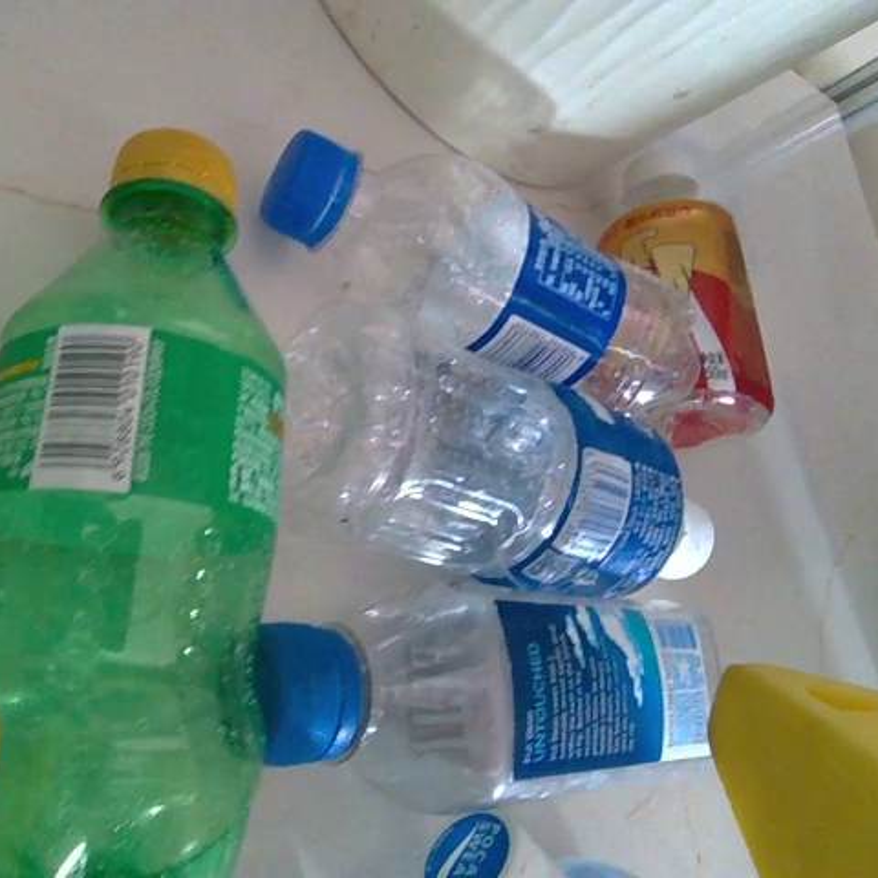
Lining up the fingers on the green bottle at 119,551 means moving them 3.8cm to the left and 0.3cm up.
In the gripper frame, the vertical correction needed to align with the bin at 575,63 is 8.2cm up.
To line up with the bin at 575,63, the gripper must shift right.
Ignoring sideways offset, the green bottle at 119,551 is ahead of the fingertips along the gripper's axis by 3.0cm.
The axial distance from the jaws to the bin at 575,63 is 21.0cm.
